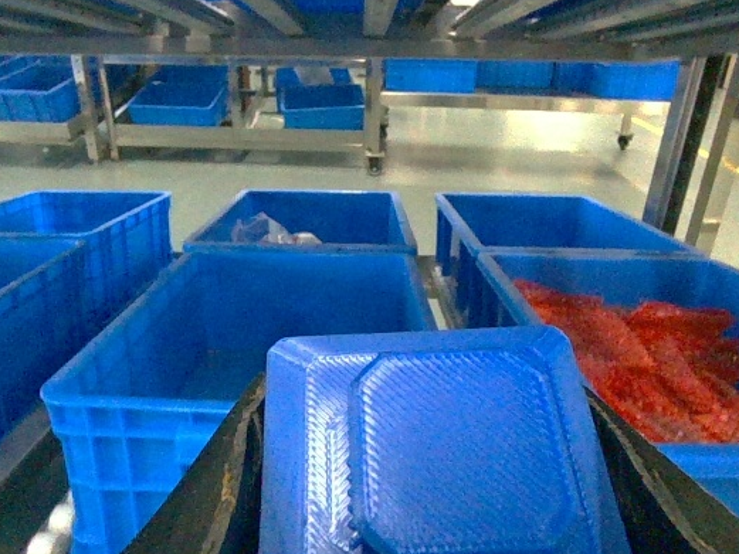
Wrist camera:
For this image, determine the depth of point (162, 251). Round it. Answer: 119 cm
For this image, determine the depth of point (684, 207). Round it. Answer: 110 cm
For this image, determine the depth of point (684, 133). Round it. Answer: 103 cm
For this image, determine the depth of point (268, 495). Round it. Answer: 7 cm
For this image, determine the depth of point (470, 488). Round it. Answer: 7 cm
